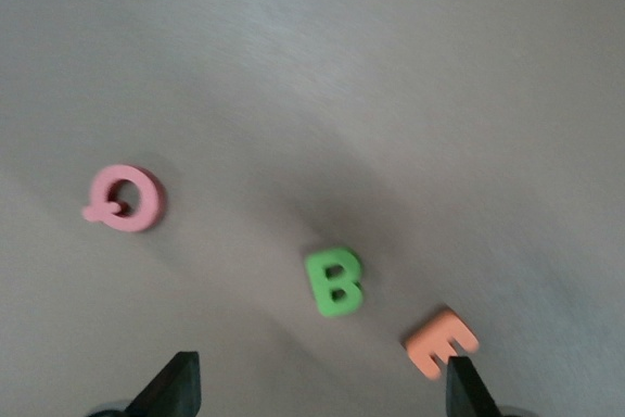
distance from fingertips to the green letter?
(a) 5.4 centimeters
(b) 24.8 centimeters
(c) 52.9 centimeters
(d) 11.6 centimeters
(a)
